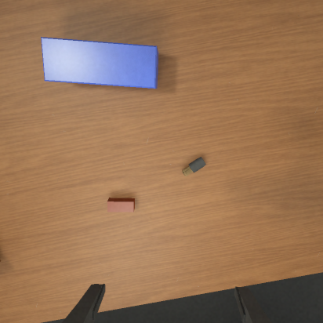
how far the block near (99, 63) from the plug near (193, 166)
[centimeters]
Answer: Close to 20.4 cm.
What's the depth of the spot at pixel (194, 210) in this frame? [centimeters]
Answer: The depth is 45.8 cm.
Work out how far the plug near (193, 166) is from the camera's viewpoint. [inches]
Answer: 16.6 in from the camera.
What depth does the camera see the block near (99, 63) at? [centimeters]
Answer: Its depth is about 33.0 cm.
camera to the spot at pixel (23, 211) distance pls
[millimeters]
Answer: Estimated at 464 mm.
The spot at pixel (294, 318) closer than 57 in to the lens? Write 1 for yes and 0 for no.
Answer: 1
